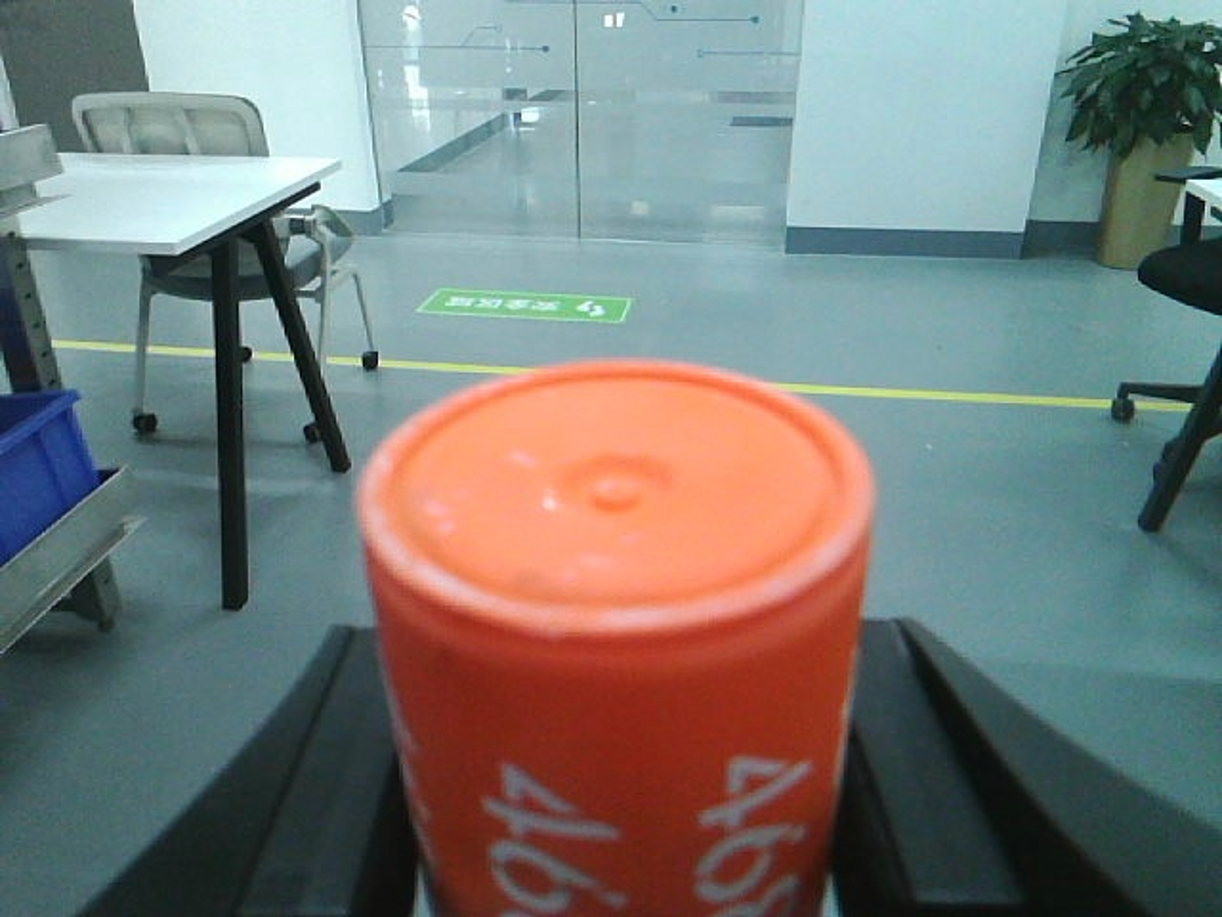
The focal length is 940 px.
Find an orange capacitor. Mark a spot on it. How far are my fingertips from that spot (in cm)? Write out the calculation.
Where the fingertips would meet: at (614, 661), depth ≈ 12.0 cm
Orange capacitor: at (615, 631), depth ≈ 6.7 cm
Forward = object depth − fingertip depth = 6.7 − 12.0 = -5.3 cm
Right of the fingertips ≈ 0.0 cm
Down from the fingertips ≈ -1.6 cm
Straight-line distance = √(forward² + right² + down²) = √((-5.3)² + 0.0² + (-1.6)²) = 5.5 cm
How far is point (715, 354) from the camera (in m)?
2.939
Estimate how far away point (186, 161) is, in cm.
201.2
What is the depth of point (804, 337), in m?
3.064
